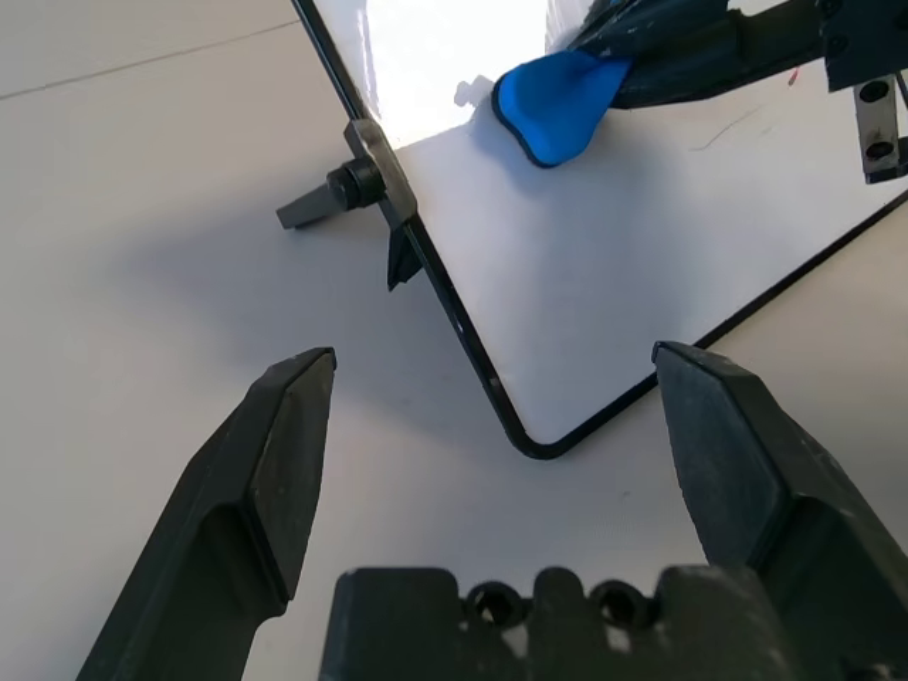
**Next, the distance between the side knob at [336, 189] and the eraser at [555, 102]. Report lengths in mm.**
41 millimetres

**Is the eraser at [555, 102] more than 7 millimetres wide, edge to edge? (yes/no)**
Yes

